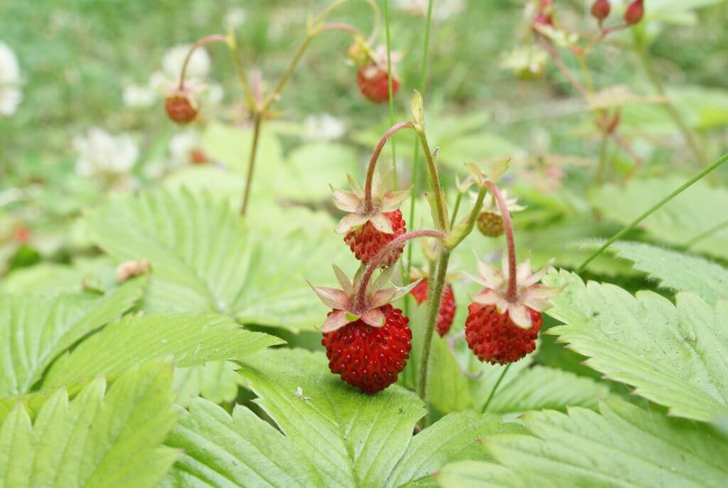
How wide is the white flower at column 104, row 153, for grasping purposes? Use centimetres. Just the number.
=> 2.0
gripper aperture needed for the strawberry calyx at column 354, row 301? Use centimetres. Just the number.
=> 1.3
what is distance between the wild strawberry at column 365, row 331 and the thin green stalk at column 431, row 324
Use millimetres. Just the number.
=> 10
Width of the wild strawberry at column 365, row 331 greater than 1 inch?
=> no
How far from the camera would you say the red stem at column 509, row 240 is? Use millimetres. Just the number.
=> 120
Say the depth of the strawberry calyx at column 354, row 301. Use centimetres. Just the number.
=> 12.9
